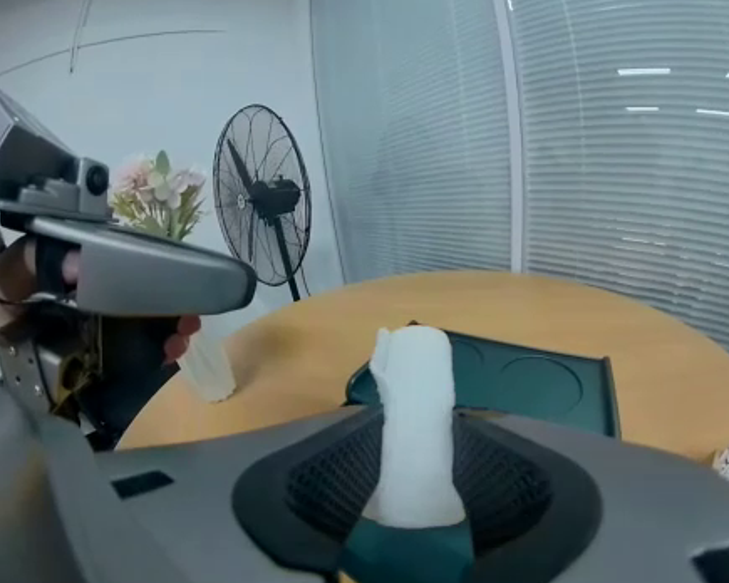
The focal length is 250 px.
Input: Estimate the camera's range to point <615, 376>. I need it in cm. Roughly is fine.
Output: About 23 centimeters.
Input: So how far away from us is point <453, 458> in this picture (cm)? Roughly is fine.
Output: Around 9 centimeters.
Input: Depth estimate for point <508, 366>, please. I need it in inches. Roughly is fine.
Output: Looks like 9 inches.
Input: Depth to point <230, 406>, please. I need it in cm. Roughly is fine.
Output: Around 36 centimeters.
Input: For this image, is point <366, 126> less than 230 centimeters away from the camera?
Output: Yes
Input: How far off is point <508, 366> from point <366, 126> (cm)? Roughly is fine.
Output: Just about 113 centimeters.
